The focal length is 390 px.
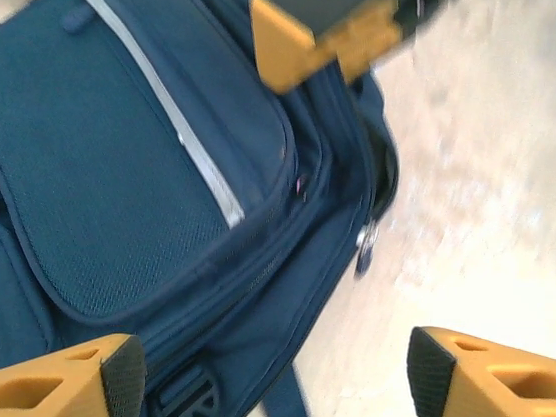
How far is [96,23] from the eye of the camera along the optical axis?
25.5cm

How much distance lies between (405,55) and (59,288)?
1.145 feet

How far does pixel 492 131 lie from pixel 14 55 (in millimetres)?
368

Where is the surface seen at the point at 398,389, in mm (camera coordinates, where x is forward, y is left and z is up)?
(232, -71, -107)

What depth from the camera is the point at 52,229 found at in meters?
0.196

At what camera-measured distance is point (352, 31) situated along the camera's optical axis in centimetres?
16.6

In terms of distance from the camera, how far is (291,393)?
227mm

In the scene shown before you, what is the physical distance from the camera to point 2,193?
0.698ft

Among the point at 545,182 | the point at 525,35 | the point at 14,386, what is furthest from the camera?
the point at 525,35

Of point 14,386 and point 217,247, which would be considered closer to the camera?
point 14,386

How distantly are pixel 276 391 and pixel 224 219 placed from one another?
0.365ft

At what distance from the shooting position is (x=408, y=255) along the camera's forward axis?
0.900 feet

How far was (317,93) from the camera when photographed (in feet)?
0.635

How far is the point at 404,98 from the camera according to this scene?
0.346m

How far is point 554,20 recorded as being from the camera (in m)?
0.400

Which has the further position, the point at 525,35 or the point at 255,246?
the point at 525,35

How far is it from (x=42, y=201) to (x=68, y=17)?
13.7cm

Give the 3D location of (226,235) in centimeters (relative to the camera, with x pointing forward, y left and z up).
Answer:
(18.7, 2.5, -1.3)

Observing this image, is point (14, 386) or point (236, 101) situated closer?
point (14, 386)

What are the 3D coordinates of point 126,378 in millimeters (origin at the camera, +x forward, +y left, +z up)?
(86, 34, -38)

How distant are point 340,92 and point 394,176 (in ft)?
0.194

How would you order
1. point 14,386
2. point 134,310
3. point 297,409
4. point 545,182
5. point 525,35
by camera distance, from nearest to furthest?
point 14,386, point 134,310, point 297,409, point 545,182, point 525,35

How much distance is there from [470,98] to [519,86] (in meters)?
0.050
